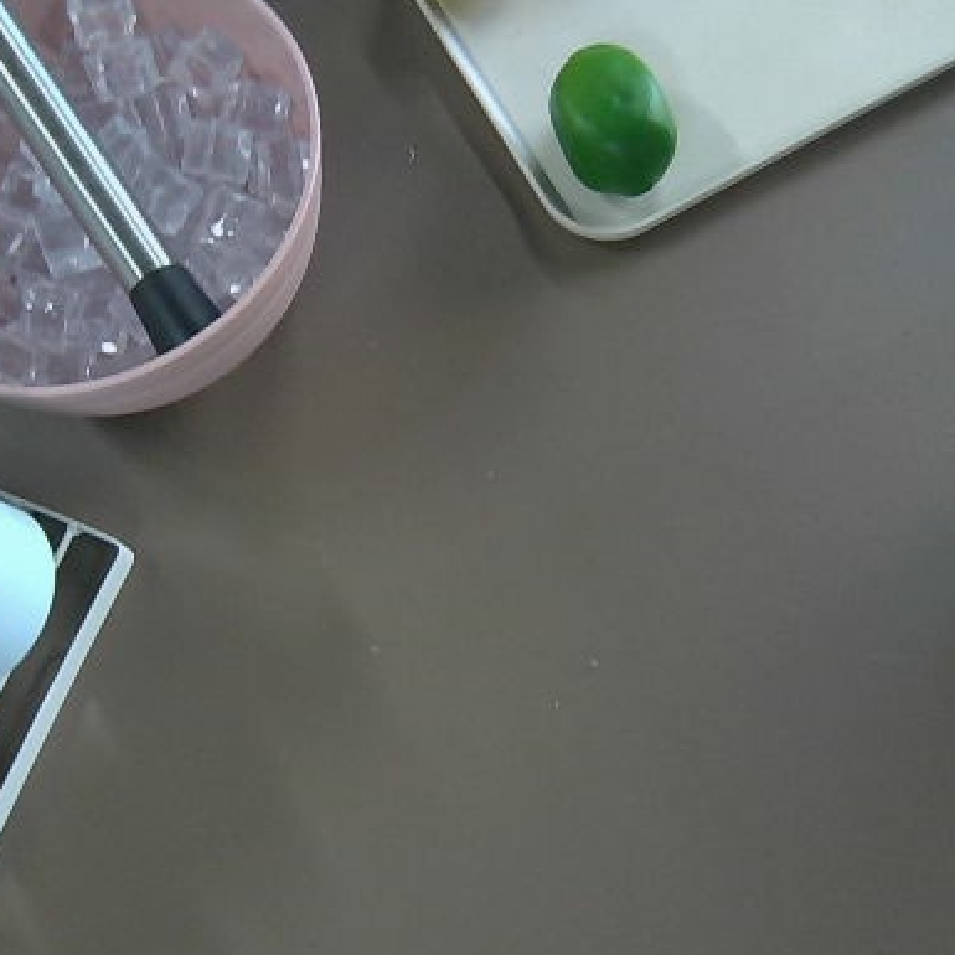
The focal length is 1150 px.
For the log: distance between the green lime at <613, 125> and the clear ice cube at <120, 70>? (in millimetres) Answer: 217 mm.
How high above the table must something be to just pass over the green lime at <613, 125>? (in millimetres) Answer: 47 mm.
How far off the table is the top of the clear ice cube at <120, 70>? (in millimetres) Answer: 64 mm.
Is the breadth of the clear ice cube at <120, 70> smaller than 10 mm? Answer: No.
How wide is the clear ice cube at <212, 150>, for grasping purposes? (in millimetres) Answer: 32 mm.
